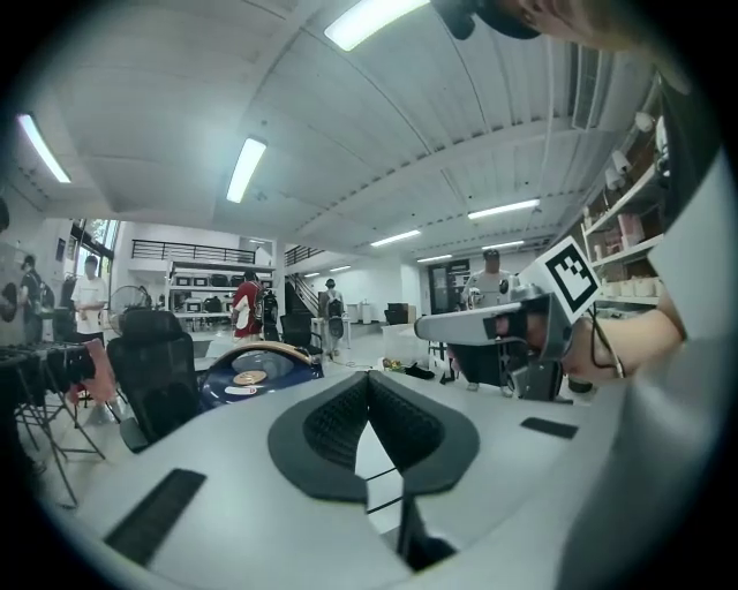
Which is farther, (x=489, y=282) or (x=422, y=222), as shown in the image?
(x=422, y=222)

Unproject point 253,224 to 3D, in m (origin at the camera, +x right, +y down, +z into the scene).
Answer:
(-2.448, -1.417, 3.216)

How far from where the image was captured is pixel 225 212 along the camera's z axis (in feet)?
8.377

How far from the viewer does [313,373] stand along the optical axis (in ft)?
1.065

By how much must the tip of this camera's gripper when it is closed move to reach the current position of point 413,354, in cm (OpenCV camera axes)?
(45.7, 59.9, 155.5)

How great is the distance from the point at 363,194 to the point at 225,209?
2.509m

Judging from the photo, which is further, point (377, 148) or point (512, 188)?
point (512, 188)

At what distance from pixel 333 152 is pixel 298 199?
1205 millimetres

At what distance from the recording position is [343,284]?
232.83 inches

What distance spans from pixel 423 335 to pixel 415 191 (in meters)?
3.063

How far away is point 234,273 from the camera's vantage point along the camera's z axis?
2700 millimetres

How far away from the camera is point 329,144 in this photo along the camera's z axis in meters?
1.592

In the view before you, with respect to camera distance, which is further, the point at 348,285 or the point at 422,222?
the point at 348,285

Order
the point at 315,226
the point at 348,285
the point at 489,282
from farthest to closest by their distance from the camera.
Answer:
the point at 348,285, the point at 315,226, the point at 489,282

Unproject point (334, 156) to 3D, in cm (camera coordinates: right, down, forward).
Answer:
(-39.1, -163.0, 179.0)

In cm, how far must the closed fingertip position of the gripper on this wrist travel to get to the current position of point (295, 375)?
26.1

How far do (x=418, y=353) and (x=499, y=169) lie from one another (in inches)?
109.23

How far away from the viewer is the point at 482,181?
85.96 inches

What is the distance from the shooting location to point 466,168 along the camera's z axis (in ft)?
6.449

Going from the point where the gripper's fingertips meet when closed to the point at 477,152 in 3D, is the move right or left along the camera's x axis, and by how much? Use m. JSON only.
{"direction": "right", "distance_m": 1.252}

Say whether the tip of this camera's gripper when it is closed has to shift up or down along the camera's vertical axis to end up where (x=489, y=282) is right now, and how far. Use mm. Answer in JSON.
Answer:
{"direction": "up", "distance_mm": 130}

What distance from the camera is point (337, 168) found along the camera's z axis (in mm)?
2020

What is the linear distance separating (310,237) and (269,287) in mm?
1701

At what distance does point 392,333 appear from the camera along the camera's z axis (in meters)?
1.792

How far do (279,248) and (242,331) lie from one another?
2440 millimetres

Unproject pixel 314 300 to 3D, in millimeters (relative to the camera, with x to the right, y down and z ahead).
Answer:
(-2036, 393, 6506)

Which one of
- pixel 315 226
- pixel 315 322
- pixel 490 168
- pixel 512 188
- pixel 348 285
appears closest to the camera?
pixel 490 168
